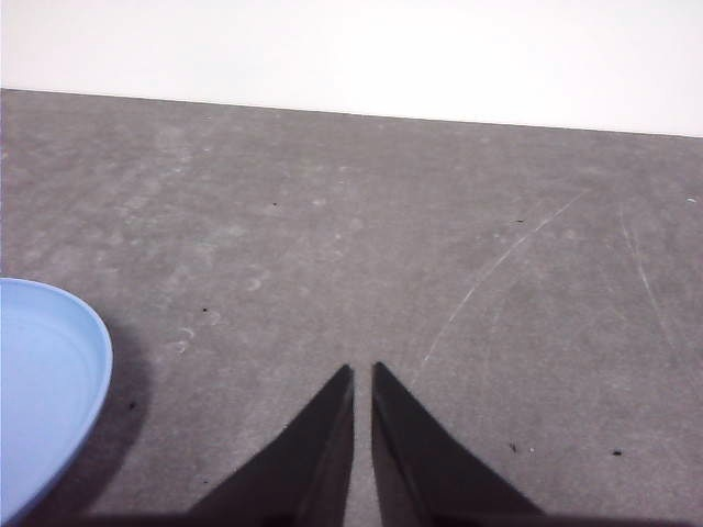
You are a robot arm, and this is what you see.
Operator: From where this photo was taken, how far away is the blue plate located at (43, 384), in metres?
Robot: 0.264
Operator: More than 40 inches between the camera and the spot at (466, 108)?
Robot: no
